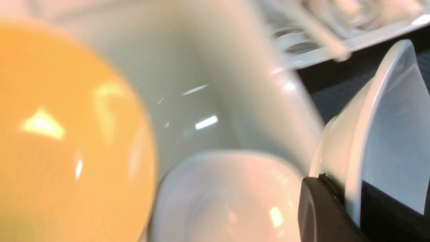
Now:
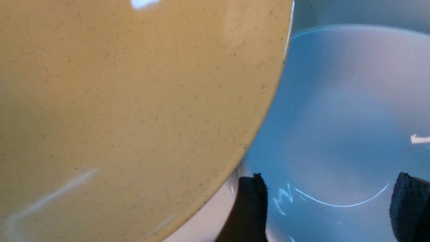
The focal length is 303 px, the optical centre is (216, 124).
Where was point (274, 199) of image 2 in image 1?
on the gripper
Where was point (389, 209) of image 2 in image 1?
on the gripper
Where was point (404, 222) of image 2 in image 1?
on the gripper
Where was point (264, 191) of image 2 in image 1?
on the gripper
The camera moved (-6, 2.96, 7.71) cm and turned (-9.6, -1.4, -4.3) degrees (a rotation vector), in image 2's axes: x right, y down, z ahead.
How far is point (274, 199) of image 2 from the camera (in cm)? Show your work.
Same point in image 1: it moves with the camera, so can't triangulate
Estimated depth ≈ 9.7 cm
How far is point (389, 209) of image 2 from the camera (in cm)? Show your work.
Same point in image 1: it moves with the camera, so can't triangulate
Estimated depth ≈ 10.8 cm
